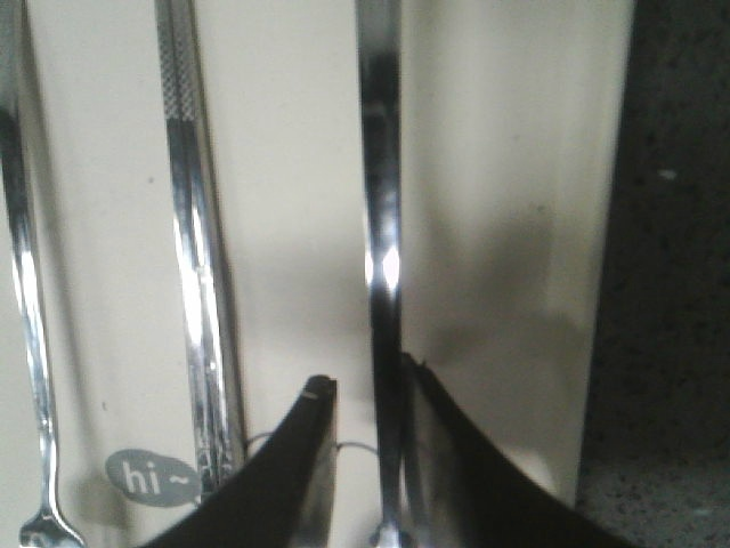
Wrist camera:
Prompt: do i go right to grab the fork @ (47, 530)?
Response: nope

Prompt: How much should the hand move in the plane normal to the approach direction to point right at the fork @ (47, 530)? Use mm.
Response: left by 91 millimeters / down by 55 millimeters

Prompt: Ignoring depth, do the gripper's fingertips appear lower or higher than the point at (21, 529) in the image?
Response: higher

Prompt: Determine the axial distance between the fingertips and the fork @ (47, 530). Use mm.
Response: 23 millimeters

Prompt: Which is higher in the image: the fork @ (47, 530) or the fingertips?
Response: the fingertips

